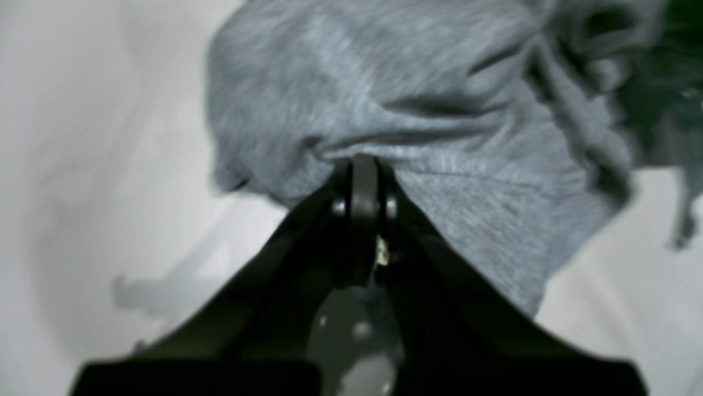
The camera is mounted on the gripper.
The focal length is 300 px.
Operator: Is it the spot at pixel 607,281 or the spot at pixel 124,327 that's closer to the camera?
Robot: spot at pixel 124,327
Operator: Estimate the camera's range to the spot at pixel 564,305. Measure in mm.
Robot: 158
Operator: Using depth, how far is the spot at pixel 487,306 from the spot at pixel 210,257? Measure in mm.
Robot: 123
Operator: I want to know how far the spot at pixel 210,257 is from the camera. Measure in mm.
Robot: 139
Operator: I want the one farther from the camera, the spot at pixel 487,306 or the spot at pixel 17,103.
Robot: spot at pixel 17,103
